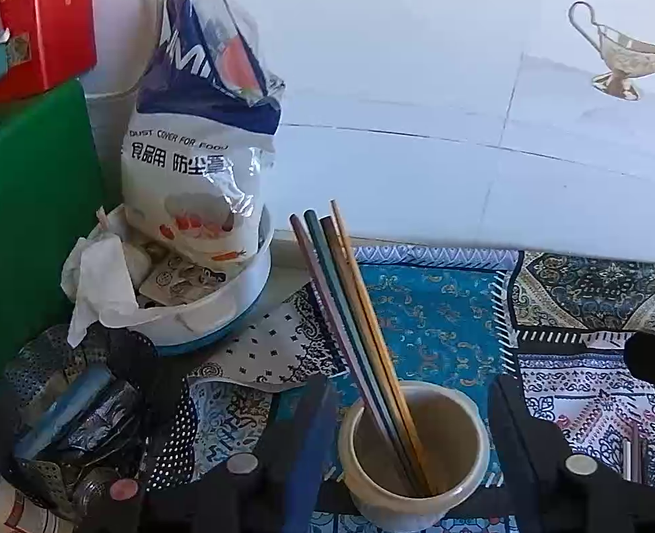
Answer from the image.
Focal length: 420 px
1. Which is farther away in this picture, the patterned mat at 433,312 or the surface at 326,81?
I'd go with the patterned mat at 433,312.
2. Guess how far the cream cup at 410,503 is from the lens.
Close to 20.1 centimeters.
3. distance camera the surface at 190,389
Estimated at 30.2 centimeters.
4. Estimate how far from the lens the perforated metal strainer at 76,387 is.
The depth is 28.9 centimeters.
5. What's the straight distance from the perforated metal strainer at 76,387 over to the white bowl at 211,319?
It comes to 13.7 centimeters.
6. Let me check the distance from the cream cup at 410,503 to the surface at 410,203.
Best guess: 29.5 centimeters.
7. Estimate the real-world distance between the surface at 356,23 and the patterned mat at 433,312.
That's roughly 29.8 centimeters.
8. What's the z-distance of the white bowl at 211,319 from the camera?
I'd estimate 31.1 centimeters.
